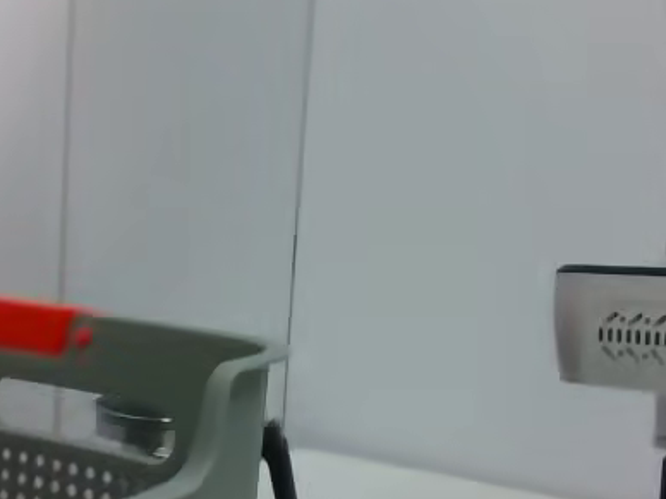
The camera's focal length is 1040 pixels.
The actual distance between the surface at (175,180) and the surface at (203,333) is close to 37.2 centimetres.
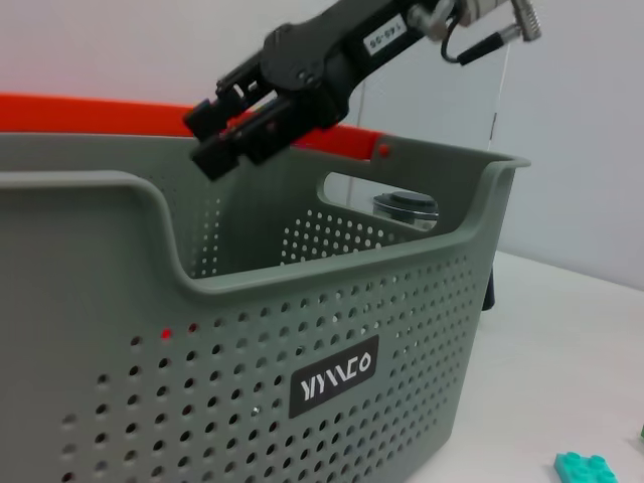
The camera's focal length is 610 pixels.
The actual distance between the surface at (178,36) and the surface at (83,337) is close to 34.5 centimetres.
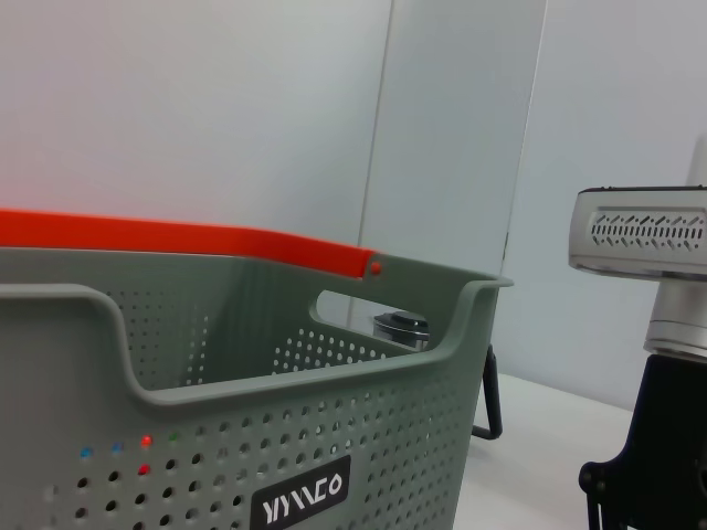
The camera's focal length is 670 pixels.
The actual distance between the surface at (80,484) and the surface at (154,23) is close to 36.3 centimetres.
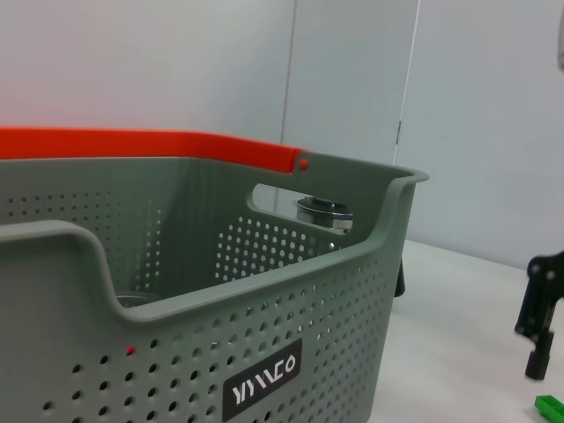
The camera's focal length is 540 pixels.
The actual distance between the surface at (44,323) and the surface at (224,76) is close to 43.1 centimetres.
